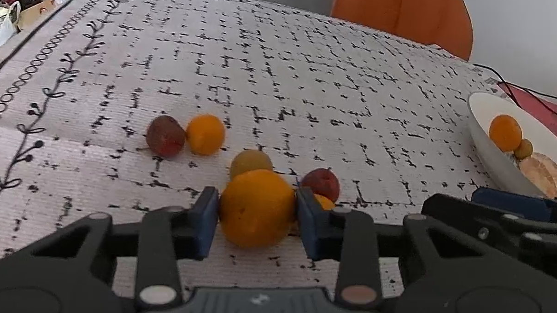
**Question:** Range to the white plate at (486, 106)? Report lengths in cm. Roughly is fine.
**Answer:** 35

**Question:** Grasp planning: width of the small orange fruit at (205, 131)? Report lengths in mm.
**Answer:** 24

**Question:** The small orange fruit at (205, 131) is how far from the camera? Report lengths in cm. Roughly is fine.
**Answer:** 21

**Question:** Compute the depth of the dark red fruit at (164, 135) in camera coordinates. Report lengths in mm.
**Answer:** 195

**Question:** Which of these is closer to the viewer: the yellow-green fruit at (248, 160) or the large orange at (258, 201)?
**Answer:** large orange

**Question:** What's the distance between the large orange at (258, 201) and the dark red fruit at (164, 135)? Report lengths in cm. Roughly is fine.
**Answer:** 9

